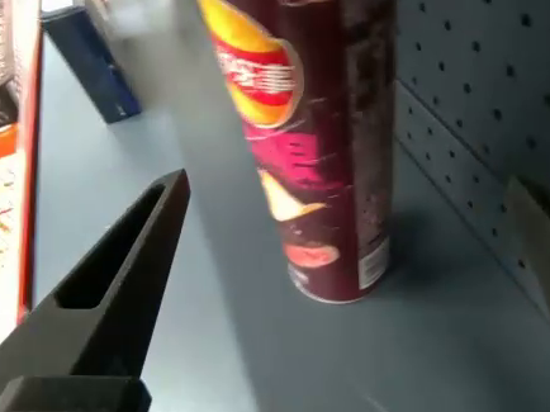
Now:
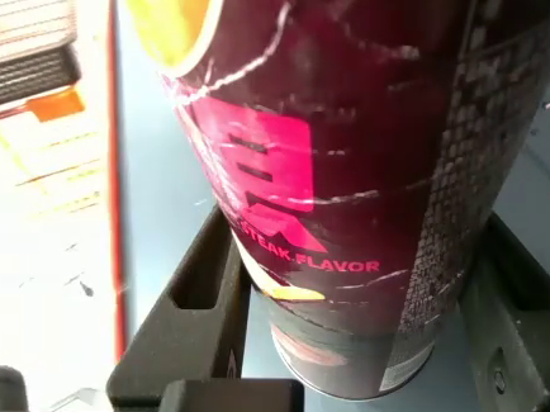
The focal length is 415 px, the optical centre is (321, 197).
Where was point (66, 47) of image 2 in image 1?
[4, 87]
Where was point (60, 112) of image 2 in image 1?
[2, 152]
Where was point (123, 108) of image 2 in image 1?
[41, 137]
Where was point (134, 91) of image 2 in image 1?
[52, 121]
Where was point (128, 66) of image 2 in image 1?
[47, 99]
